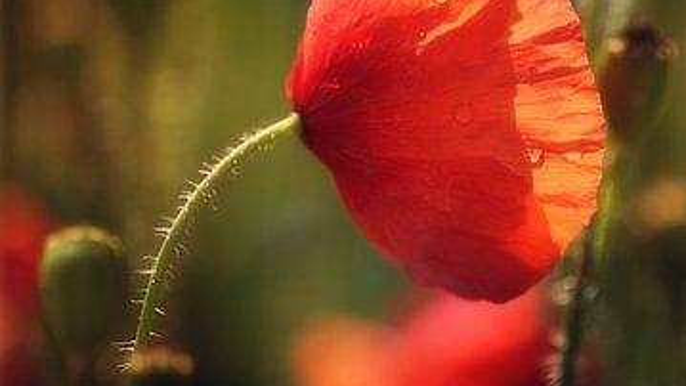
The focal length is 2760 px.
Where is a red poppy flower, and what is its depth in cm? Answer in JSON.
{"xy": [448, 86], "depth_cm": 34.6}
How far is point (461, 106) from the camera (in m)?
0.346
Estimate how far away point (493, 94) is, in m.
0.346
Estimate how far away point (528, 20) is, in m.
0.342
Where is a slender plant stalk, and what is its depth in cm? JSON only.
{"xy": [581, 262], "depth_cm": 35.9}
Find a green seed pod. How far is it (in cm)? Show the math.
Location: (83, 289)
Edge pixels: (83, 356), (85, 226)
Apparent span = sqrt((85 - 83)^2 + (356 - 226)^2) = 130 px
Actual span ≈ 1.7 cm
Depth = focal length * actual span / apparent span = 2760 * 1.7 / 130 = 36.1 cm
